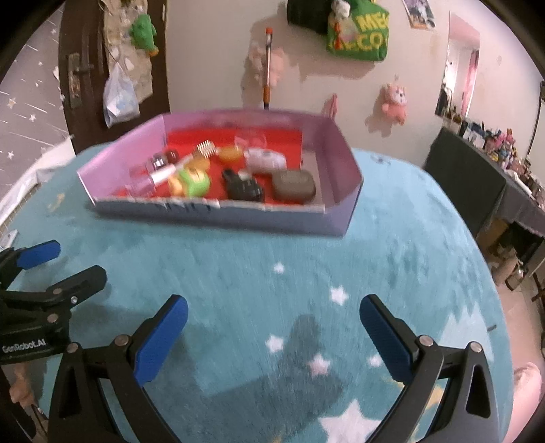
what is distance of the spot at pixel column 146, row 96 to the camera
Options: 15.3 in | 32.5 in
32.5 in
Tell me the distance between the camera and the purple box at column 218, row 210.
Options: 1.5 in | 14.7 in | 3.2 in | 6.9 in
6.9 in
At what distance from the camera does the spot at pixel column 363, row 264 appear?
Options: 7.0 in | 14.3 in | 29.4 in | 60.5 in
7.0 in
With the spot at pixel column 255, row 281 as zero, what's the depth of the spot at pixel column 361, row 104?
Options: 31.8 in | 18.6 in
31.8 in
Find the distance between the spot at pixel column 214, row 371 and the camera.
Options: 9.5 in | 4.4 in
4.4 in
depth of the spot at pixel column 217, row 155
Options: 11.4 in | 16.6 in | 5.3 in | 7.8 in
11.4 in
